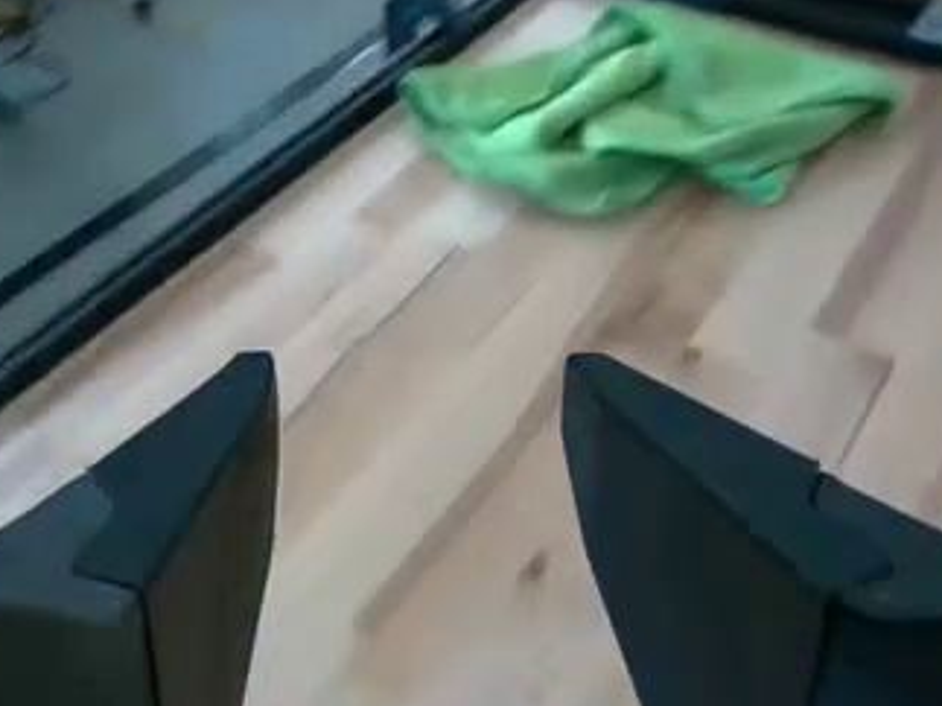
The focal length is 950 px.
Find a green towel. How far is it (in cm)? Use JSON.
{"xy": [675, 91], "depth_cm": 64.0}
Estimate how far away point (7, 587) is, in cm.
5.8
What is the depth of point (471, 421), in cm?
47.1
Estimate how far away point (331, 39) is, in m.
2.573
